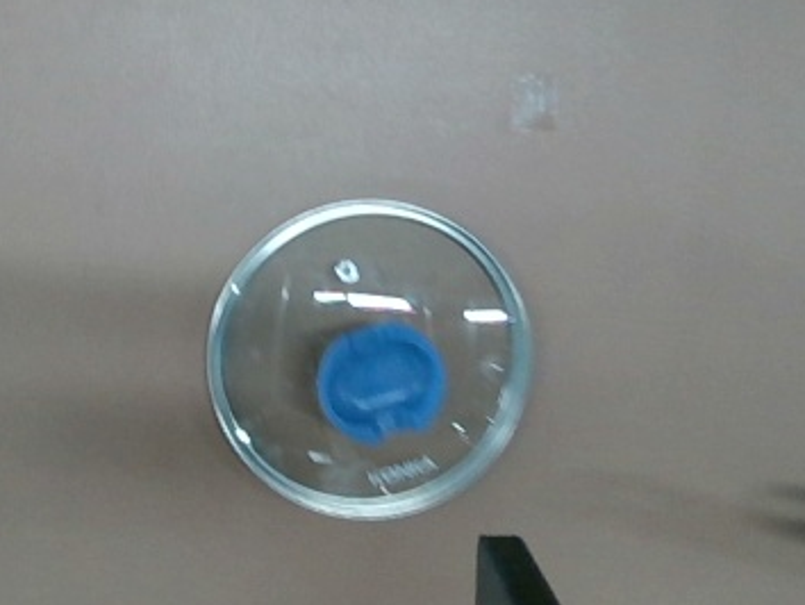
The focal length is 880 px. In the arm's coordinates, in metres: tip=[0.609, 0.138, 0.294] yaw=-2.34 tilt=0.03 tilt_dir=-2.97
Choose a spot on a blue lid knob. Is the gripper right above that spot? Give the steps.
Blue lid knob: at (383, 374)
Going straight down, the gripper lands at: (240, 275)
Gap right in the image ≈ 0.068 m
Gap up in the image ≈ -0.041 m
Image right, in the arm's axes = (cos(yaw), sin(yaw)) = (cos(-2.34), sin(-2.34)) = (-0.696, -0.718)
Image up, in the arm's axes = (-sin(yaw), cos(yaw)) = (0.718, -0.696)
Move = gap right · image right + gap up · image up = 0.068 · (-0.696, -0.718) + (-0.041) · (0.718, -0.696) = (-0.077, -0.020) m
Goal = tip + move = (0.609, 0.138) + (-0.077, -0.020) = (0.532, 0.118) m
Distance to move = √((-0.077)² + (-0.020)²) = 0.080 m
Lined up (within 0.02 m)? 0.080 ≥ 0.02, so no
